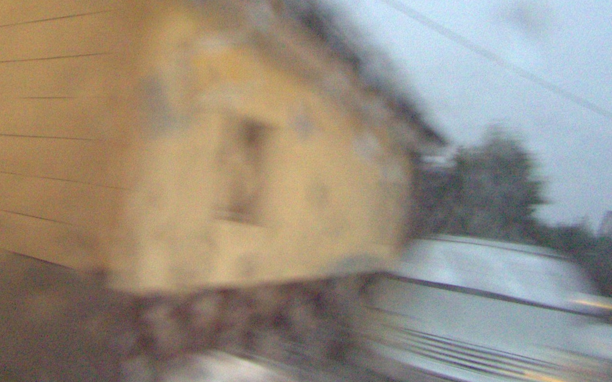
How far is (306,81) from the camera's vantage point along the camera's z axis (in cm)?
548

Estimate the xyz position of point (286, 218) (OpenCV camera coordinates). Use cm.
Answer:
(-22, 29, 521)

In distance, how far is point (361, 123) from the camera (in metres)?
7.13

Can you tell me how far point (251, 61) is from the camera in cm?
313

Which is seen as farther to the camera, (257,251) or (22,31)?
(257,251)

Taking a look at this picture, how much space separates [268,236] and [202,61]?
2.39m

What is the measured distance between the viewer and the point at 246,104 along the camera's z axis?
319 cm

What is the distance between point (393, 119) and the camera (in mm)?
7209

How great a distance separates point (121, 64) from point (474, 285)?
3.30 meters

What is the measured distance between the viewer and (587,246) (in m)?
19.0

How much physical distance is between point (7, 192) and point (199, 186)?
1358 mm

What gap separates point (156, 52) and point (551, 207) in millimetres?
10469

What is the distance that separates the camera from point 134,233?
10.7ft

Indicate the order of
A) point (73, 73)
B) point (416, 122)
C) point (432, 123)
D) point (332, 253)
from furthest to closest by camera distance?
point (432, 123) → point (416, 122) → point (332, 253) → point (73, 73)

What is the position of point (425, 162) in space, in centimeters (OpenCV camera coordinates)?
(235, -55, 975)

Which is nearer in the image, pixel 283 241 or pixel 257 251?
pixel 257 251

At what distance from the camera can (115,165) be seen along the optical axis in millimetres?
3019

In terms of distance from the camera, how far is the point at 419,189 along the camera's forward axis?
10.8 metres

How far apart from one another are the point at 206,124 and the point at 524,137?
10.5m

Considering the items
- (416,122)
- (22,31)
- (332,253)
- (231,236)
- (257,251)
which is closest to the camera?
(22,31)

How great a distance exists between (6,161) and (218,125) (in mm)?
1601

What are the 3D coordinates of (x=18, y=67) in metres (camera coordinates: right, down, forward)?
(-2.05, -0.85, 3.23)

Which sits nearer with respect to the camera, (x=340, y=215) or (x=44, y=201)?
(x=44, y=201)
